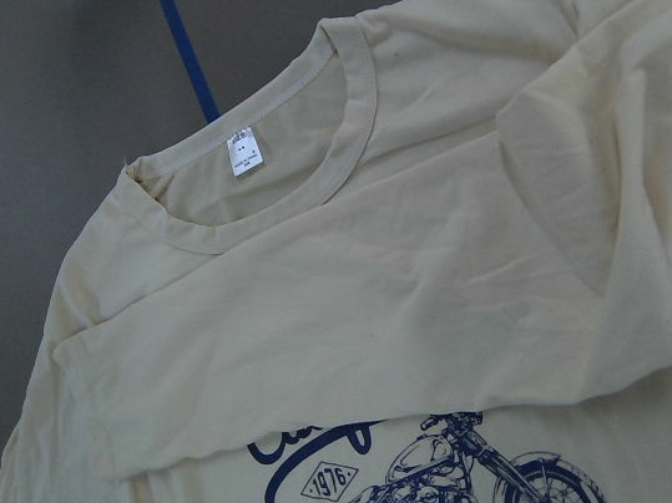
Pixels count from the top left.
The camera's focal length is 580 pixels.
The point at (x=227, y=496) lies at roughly 14.1 in from the camera.
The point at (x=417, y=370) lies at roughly 12.0 in from the camera.
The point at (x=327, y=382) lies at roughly 12.9 in from the camera.
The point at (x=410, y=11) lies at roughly 12.0 in from the camera.
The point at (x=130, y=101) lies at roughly 15.3 in from the camera.
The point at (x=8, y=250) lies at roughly 17.3 in from the camera.
